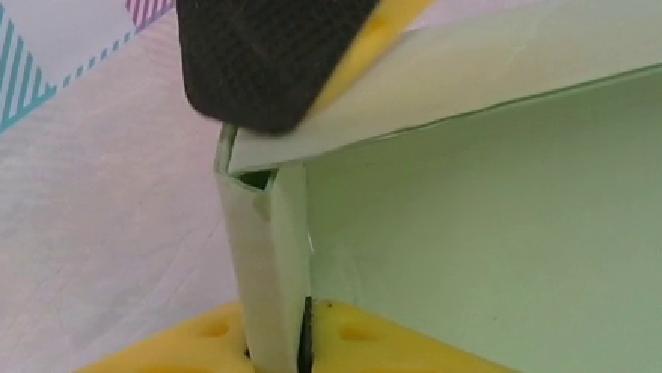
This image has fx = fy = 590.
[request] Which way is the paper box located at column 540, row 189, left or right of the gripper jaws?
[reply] right
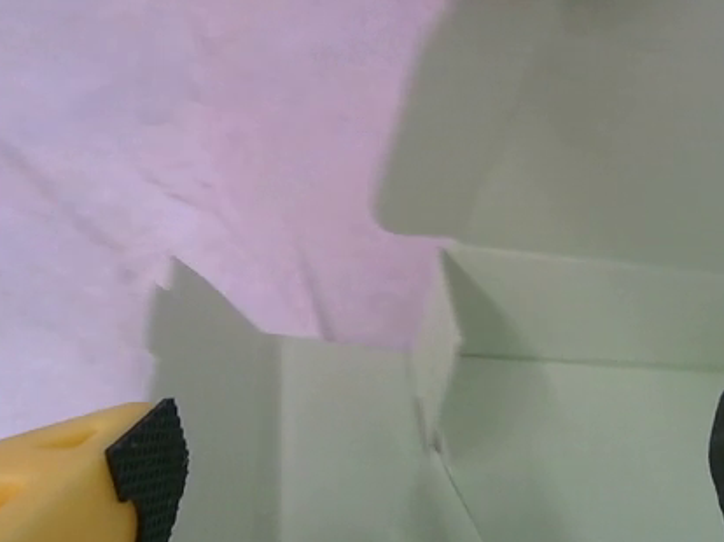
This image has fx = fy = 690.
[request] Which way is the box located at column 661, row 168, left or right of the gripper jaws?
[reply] right
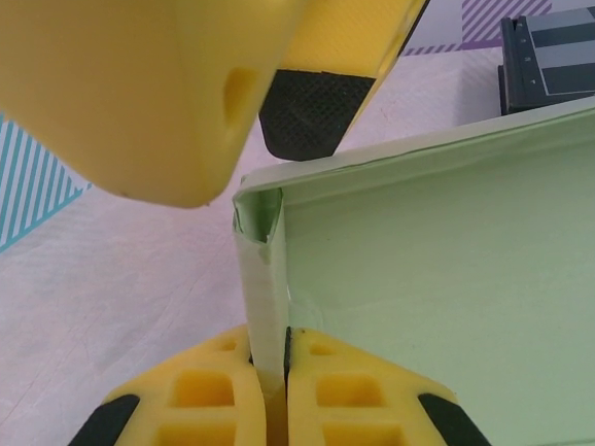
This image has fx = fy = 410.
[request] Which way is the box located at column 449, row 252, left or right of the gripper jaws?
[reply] right
